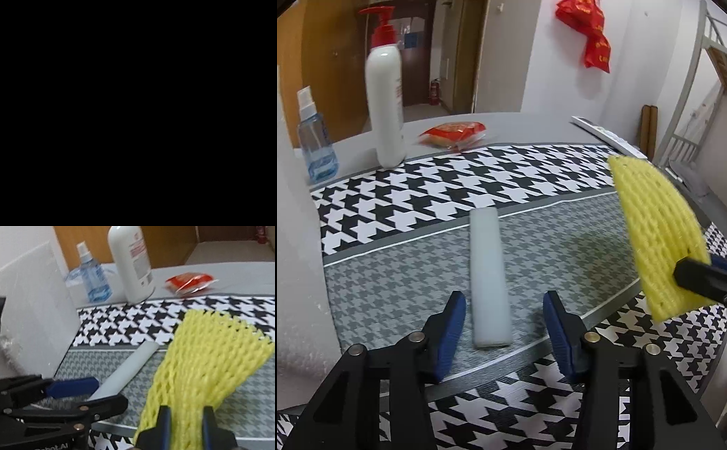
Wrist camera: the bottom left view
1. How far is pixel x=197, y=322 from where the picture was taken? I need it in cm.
Approximately 15.6 cm.
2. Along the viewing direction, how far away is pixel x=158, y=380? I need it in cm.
The depth is 14.3 cm.
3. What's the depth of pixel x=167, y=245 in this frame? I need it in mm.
That's 2091 mm.
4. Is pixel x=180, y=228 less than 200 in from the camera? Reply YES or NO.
YES.
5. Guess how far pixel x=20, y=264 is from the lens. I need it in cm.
Approximately 23.9 cm.
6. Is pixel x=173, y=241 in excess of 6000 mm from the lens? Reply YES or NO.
NO.
